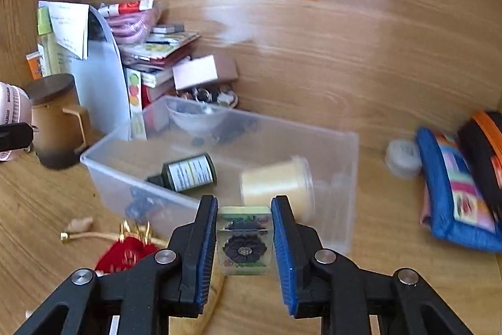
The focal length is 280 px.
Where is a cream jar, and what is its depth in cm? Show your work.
Pixel: (277, 182)
Opposite edges: (241, 196), (312, 187)
Span in the image = √((312 − 241)² + (196 − 187)²) = 72 px
Actual span ≈ 6.5 cm
Distance from the camera = focal length × actual span / span in the image = 280 × 6.5 / 72 = 25.3 cm
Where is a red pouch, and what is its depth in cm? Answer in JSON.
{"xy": [124, 253], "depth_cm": 21.3}
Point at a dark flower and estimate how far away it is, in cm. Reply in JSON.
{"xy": [245, 242], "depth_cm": 11.7}
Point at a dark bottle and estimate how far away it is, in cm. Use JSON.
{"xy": [186, 173], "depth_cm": 28.4}
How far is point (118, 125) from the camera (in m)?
0.400
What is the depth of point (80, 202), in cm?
28.6
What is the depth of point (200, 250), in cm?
8.3
